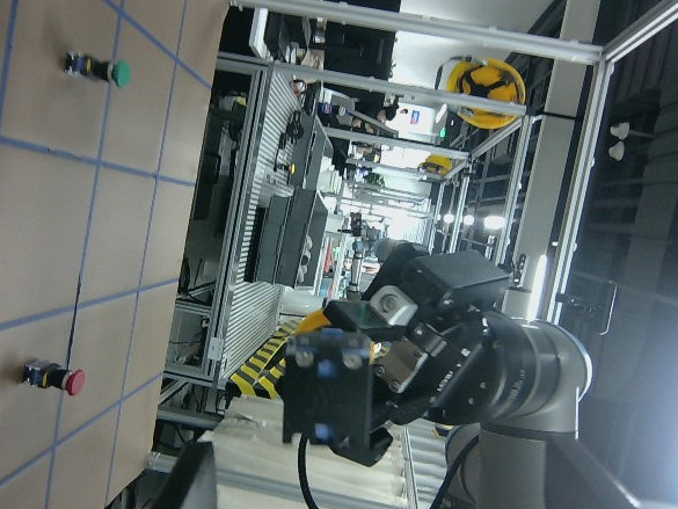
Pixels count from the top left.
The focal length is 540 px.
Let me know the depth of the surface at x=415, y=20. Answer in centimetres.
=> 130.7
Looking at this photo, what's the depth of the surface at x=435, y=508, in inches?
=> 20.0
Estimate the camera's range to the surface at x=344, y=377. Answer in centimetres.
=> 27.5
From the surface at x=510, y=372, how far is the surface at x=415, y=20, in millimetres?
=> 1149
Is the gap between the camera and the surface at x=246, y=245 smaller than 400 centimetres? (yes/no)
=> yes
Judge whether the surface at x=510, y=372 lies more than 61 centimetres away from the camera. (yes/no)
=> no
